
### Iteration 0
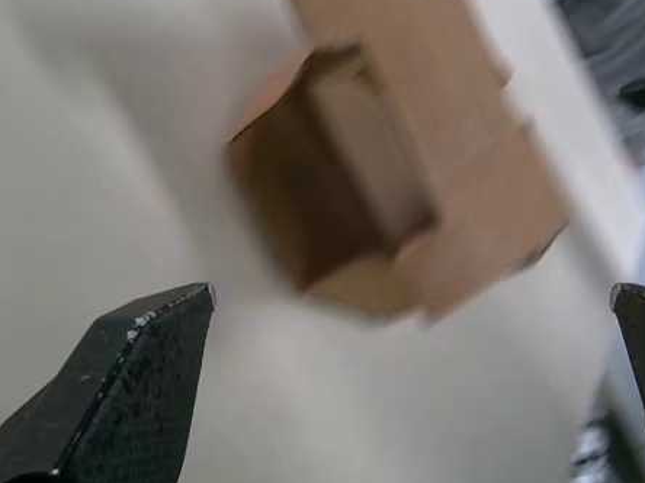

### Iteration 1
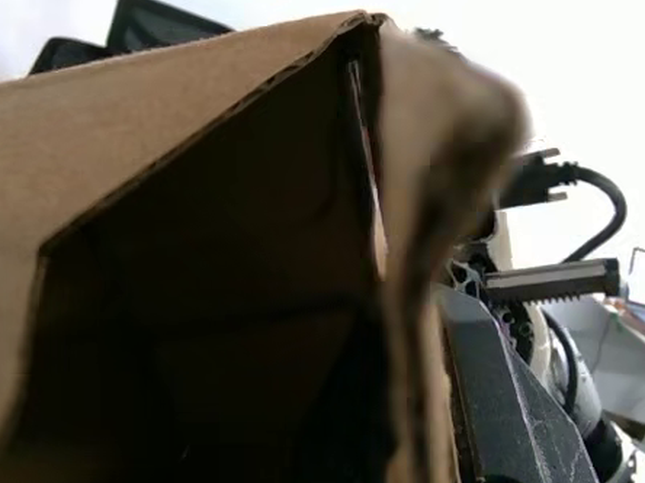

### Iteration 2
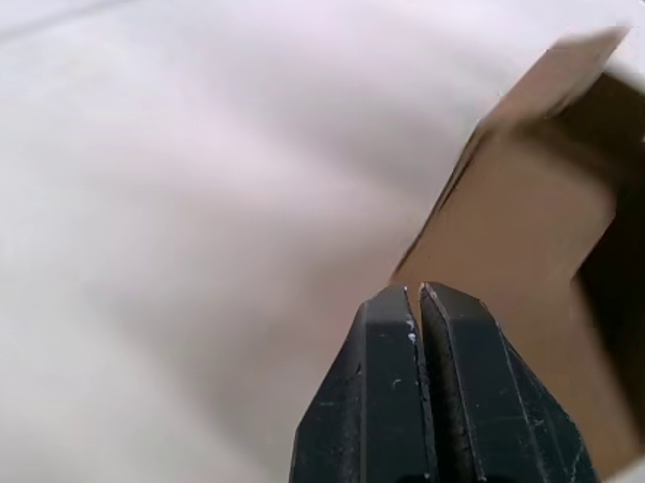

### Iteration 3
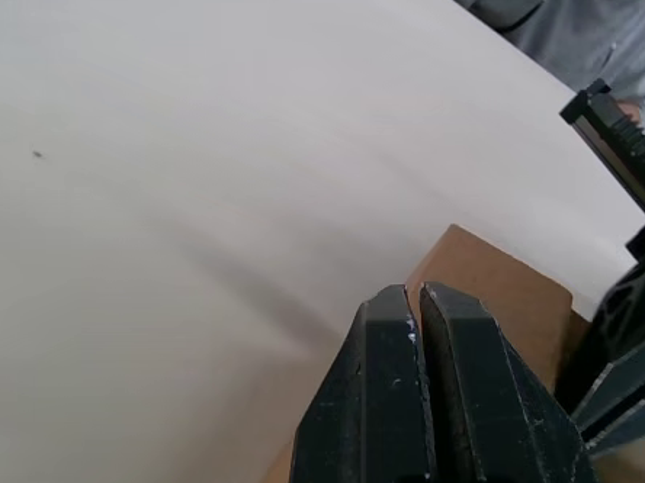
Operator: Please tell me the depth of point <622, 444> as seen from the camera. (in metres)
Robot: Approximately 0.103 meters
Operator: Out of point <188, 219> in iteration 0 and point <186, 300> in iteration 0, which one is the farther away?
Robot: Point <188, 219> in iteration 0
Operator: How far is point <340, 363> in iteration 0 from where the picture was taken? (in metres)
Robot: Approximately 0.177 meters
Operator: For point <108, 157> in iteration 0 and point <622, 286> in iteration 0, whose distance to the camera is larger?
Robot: Point <108, 157> in iteration 0
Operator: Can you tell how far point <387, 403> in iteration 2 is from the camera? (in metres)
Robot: Approximately 0.062 meters
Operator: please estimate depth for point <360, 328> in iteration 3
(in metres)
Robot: Approximately 0.076 meters
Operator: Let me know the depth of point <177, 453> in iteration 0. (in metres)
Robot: Approximately 0.082 meters
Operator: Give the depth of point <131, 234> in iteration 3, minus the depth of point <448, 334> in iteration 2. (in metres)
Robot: 0.112 meters
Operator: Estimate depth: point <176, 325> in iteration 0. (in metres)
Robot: Approximately 0.082 meters
